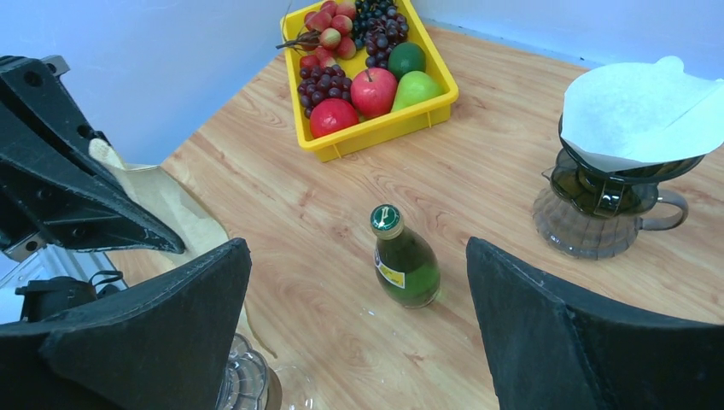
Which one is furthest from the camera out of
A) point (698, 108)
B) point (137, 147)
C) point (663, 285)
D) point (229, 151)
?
point (137, 147)

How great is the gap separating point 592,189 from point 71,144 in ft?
1.37

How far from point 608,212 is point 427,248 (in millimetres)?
158

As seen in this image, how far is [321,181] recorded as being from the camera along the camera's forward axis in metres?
0.58

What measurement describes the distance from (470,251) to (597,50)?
0.59m

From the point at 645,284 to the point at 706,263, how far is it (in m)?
0.07

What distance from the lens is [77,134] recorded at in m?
0.20

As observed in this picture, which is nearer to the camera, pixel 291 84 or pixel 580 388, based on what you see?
pixel 580 388

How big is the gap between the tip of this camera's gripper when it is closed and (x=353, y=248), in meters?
0.36

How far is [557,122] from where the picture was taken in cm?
52.5

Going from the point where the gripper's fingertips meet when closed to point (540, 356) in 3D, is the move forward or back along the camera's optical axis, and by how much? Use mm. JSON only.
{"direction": "back", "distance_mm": 62}

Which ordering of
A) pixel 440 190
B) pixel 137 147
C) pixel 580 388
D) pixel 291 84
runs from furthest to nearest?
pixel 137 147
pixel 291 84
pixel 440 190
pixel 580 388

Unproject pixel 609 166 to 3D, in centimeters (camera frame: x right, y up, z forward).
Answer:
(19.6, 2.9, 28.4)

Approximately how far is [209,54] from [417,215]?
0.55 m

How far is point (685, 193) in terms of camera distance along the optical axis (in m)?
0.43

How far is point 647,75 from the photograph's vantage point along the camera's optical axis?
0.29m

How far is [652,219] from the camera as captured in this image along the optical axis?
399 millimetres

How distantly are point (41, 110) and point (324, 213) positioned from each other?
38.8cm

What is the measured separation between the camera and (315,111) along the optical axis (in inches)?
22.16

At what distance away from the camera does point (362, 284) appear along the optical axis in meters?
0.48

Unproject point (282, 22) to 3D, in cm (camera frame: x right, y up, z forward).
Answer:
(-15.3, 36.2, 73.2)

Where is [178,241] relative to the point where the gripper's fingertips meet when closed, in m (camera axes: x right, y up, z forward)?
(-0.092, -0.003, 0.049)

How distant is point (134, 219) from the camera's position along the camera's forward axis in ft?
0.64

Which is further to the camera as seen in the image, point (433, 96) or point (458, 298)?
point (433, 96)

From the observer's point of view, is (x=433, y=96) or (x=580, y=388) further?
(x=433, y=96)

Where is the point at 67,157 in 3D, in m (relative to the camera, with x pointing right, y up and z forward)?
(-0.155, 0.024, 0.194)

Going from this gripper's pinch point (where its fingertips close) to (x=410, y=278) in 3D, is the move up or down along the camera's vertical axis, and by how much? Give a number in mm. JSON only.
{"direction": "down", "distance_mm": 56}
